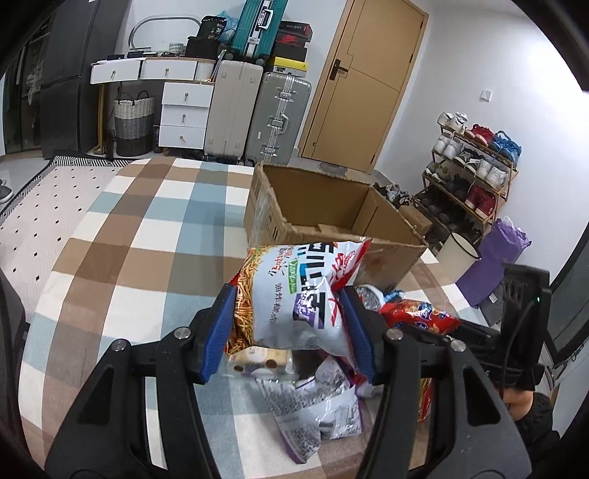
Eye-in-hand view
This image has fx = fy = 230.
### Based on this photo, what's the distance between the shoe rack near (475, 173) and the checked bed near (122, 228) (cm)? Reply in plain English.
Estimated: 207.9 cm.

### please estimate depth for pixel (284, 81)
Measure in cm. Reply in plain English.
Pixel (284, 81) sits about 148.3 cm away.

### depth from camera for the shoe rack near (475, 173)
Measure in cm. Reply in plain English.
It's roughly 129.8 cm from the lens.

